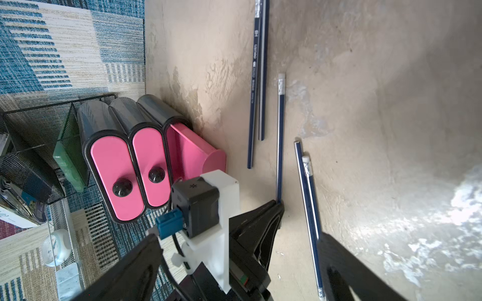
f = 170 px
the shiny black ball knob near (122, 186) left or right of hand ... Left.
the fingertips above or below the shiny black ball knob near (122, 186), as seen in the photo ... Below.
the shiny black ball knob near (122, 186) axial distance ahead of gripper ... 17.8 cm.
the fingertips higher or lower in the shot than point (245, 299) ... Higher.
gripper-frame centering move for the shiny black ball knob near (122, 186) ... Left by 20.8 cm, down by 10.3 cm.
